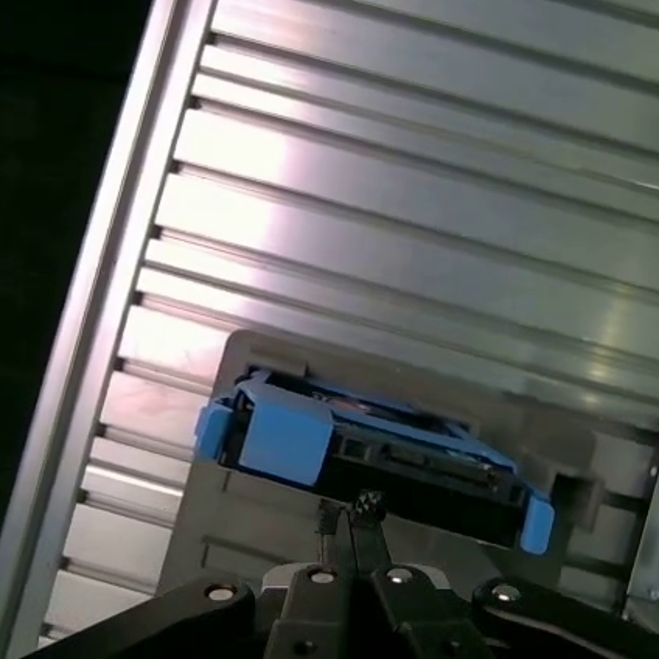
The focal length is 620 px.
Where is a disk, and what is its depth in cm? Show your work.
Location: (423, 462)
Edge pixels: (207, 405), (554, 506)
Size in pixels = √((554 - 207)² + (506 - 405)²) = 361 px
True size ≈ 11.3 cm
Depth = focal length · true size / size in pixels = 620 · 11.3 / 361 = 19.4 cm
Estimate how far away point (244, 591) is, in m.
0.109
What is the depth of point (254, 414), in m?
0.198
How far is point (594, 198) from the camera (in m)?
0.356
